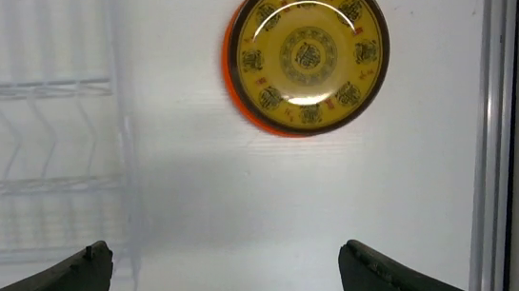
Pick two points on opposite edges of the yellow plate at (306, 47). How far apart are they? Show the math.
Actual size ≈ 16.4 cm
Edges: (227, 83), (384, 20)
Size in the image = √((384 - 227)² + (83 - 20)²) = 169 px
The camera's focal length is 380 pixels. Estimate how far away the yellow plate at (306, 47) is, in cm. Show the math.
Depth = focal length · actual size / size in the image = 380 · 16.4 / 169 = 36.9 cm
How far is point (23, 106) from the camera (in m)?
0.382
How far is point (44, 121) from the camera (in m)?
0.385
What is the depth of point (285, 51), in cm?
36.4
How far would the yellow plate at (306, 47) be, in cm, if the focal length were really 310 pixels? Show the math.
Depth = focal length · actual size / size in the image = 310 · 16.4 / 169 = 30.1 cm
